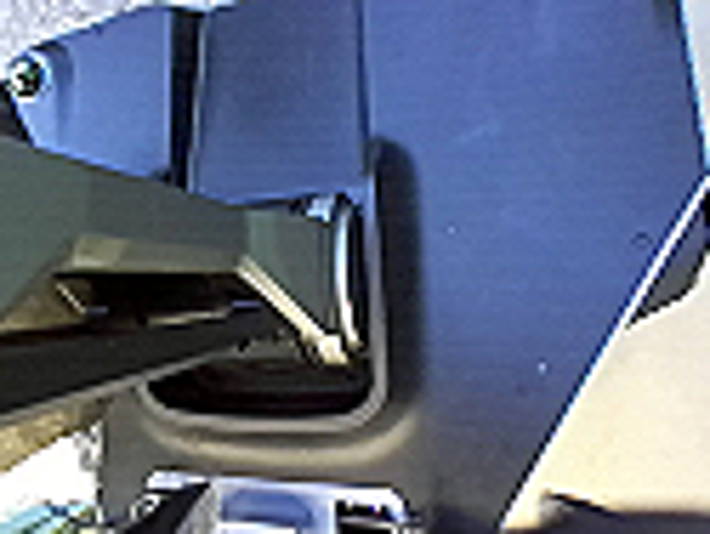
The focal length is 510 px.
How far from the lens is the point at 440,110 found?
0.393m

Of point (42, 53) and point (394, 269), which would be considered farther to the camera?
point (42, 53)

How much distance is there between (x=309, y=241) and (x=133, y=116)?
0.302 m

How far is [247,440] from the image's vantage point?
1.329ft

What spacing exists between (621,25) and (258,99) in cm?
28.9

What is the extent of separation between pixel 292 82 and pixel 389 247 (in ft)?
0.615

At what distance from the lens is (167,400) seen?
0.423 meters

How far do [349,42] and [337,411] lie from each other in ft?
0.999

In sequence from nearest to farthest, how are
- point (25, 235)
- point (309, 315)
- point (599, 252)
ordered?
1. point (25, 235)
2. point (309, 315)
3. point (599, 252)

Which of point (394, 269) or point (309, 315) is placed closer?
point (309, 315)

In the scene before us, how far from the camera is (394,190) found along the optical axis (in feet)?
1.278

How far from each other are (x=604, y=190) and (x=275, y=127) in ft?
0.880

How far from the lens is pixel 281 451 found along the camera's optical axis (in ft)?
1.298

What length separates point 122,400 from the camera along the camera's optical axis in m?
0.442

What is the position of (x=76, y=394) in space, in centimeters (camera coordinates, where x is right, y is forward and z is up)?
(-8.6, 15.1, -3.9)

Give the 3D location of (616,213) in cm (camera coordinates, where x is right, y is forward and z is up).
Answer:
(17.5, 36.6, 3.7)

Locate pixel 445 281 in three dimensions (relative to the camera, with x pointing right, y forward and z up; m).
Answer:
(0.064, 0.374, -0.010)

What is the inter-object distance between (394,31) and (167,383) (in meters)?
0.349

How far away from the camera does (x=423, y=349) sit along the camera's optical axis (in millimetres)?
373

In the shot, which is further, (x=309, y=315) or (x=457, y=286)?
(x=457, y=286)

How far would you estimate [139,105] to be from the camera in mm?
487

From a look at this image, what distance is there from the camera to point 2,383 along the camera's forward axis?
132 mm

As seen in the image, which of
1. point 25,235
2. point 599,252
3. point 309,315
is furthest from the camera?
point 599,252
